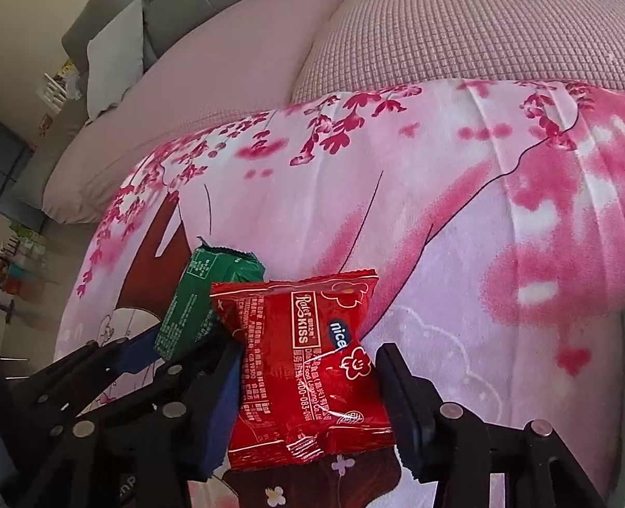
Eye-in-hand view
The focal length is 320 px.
Distance from the spot at pixel <267, 26> to the spot at pixel <196, 396>? (in inches) Digits only. 21.5
Please tell me the depth of the spot at pixel <170, 434> as seen from the camera. (in inches) Digits only. 2.4
Camera distance of the spot at pixel <196, 396>? (in inches) Digits only. 3.1
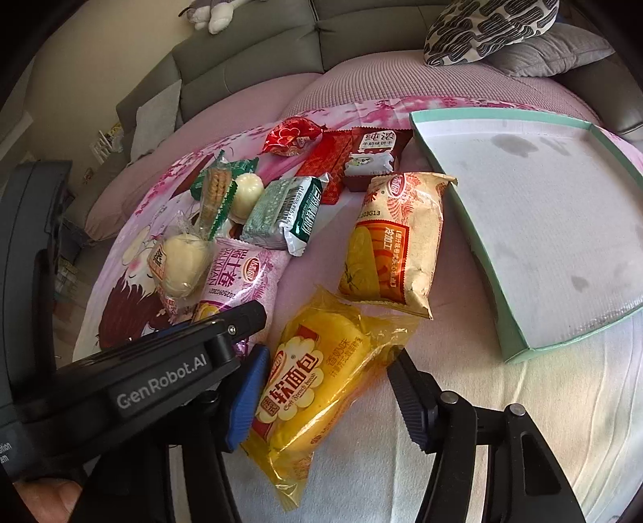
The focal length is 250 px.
Distance from the spot at pixel <459, 270> to the spot at pixel <316, 204>? (in inches) Digits only. 4.3
Please tell me the depth of the spot at pixel <143, 425> as seen from the camera. (in inches) Digits only. 1.6
Camera distance of the spot at pixel <388, 280>? (in inches) Digits only. 4.2
